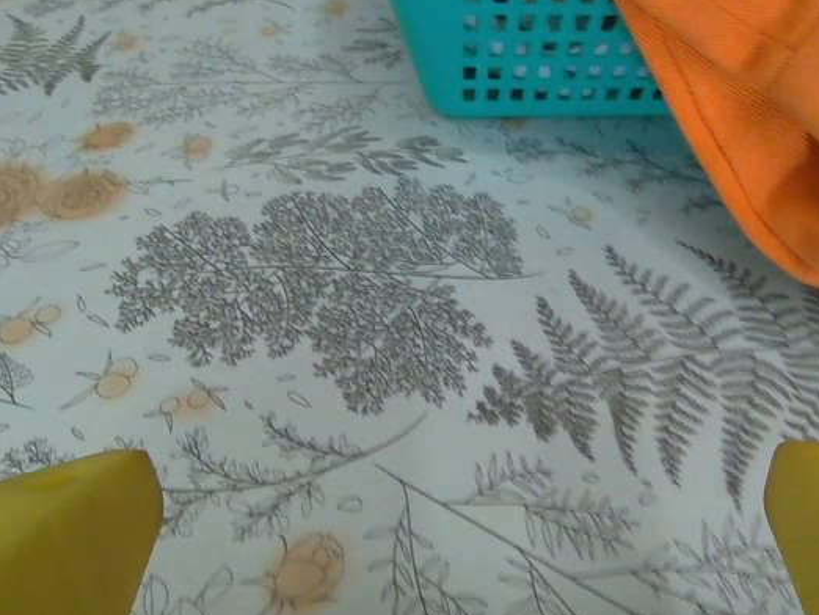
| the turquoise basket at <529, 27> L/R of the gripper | right |
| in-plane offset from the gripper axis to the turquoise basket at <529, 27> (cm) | 2.9 right, 4.8 up |
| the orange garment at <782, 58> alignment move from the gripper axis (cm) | 9.0 right, 4.7 up |
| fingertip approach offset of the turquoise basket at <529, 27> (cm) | 18.2 |
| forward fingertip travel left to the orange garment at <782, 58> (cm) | 10.4 |
